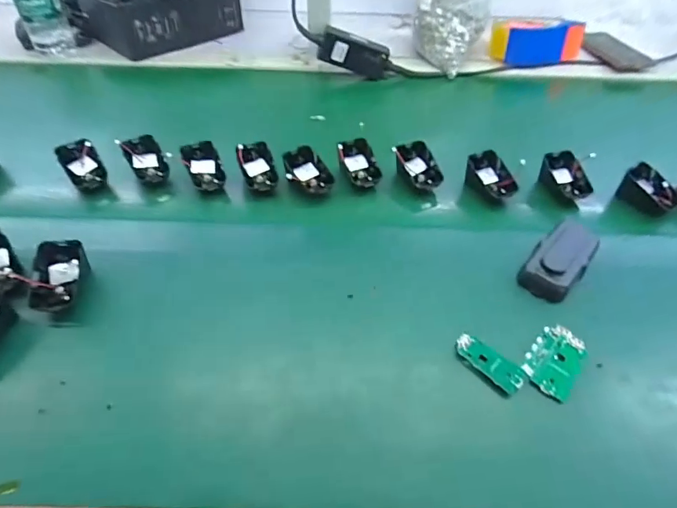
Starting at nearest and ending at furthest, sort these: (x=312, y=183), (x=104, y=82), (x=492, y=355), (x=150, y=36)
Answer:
(x=492, y=355) → (x=312, y=183) → (x=150, y=36) → (x=104, y=82)

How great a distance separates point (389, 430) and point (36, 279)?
416 mm

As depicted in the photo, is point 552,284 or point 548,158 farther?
point 548,158

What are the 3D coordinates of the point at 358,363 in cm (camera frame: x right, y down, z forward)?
(2.5, 13.7, 56.9)

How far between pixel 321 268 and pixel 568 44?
636 mm

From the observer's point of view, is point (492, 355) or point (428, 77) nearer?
point (492, 355)

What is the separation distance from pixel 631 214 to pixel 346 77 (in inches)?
20.69

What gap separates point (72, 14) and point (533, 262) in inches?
36.83

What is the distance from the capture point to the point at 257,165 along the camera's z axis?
1.905 ft

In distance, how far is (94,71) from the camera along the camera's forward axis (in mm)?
902

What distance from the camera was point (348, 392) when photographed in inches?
22.50

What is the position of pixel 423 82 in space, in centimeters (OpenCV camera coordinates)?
(15.2, -30.8, 81.9)

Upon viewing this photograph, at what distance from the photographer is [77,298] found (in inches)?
17.43

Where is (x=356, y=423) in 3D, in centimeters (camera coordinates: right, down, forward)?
(2.2, 20.9, 56.5)

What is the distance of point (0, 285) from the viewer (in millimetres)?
449

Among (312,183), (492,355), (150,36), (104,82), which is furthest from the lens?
(104,82)

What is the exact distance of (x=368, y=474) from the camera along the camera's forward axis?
550 mm

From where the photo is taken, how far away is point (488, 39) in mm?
864

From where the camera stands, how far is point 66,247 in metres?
0.448

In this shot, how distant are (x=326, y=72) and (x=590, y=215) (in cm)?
50.1

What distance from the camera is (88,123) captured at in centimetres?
90.5

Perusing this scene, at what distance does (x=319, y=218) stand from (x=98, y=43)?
642 mm

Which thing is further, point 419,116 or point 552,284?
point 419,116
